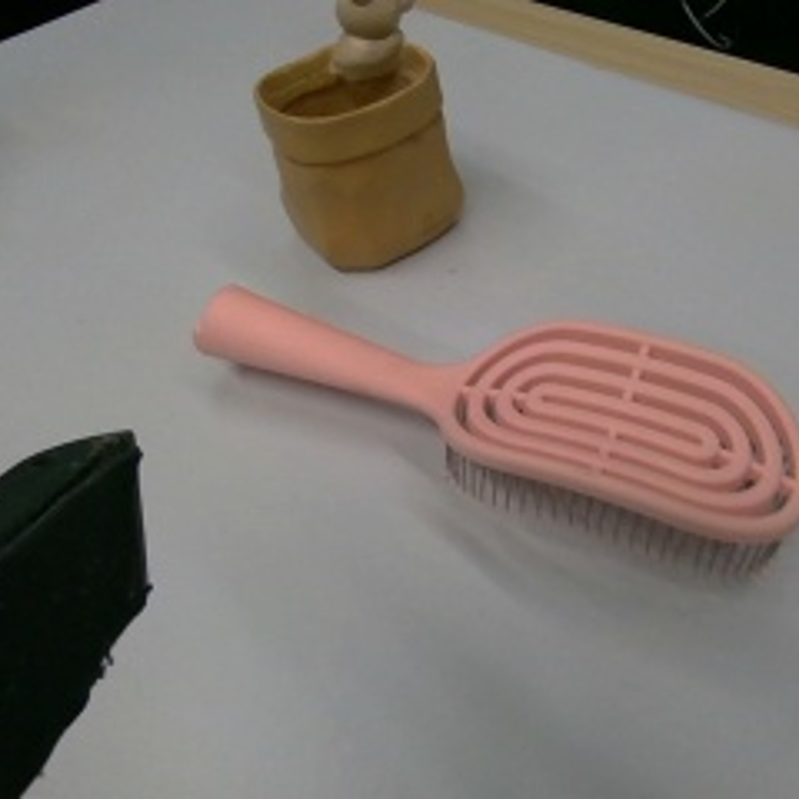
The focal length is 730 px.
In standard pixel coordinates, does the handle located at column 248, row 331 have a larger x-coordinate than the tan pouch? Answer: no
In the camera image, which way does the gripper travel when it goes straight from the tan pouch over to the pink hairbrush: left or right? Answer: right
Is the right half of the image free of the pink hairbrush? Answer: no
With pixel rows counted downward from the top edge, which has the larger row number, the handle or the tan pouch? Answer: the handle
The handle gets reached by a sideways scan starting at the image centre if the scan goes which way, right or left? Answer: left
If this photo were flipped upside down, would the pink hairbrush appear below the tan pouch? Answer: no
